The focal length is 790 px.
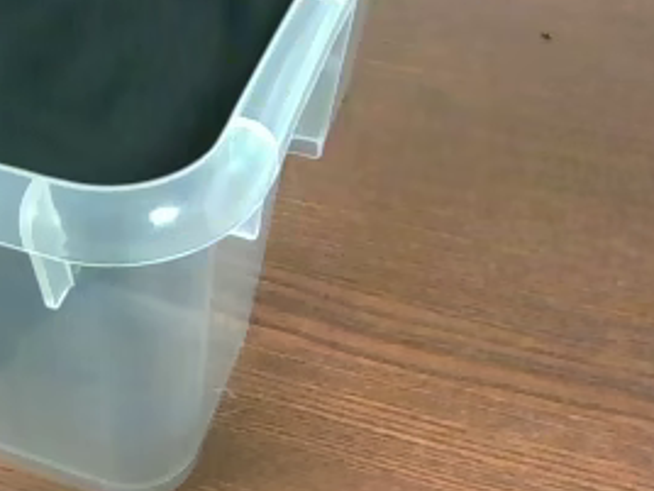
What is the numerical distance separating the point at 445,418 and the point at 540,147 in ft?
0.51

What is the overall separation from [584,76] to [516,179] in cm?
9.5

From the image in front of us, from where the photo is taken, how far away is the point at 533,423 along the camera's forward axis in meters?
0.27

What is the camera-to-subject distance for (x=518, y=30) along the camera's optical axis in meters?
0.44

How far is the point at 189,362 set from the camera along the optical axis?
7.35 inches

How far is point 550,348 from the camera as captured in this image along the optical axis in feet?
0.95

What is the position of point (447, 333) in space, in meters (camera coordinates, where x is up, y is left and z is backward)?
(-0.031, -0.042, -0.289)

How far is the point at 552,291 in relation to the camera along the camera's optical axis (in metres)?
0.31

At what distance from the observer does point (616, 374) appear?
28.6 cm

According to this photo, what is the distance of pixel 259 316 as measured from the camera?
0.28 m

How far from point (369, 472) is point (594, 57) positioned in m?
0.27

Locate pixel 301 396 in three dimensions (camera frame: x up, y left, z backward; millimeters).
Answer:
(-50, 9, -262)

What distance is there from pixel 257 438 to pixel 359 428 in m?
0.03

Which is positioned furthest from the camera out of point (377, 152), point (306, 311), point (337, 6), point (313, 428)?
point (377, 152)

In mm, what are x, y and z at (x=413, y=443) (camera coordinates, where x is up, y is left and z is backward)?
(-63, -26, -256)

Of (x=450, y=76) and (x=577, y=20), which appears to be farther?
(x=577, y=20)

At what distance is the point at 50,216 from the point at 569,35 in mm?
372

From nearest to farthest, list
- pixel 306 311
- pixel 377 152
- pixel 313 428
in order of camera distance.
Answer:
pixel 313 428 → pixel 306 311 → pixel 377 152

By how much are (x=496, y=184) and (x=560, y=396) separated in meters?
0.10

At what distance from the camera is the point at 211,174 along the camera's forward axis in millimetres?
141

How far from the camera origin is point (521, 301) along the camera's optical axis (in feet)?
1.00

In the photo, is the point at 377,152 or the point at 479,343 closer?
the point at 479,343

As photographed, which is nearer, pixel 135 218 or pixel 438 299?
pixel 135 218
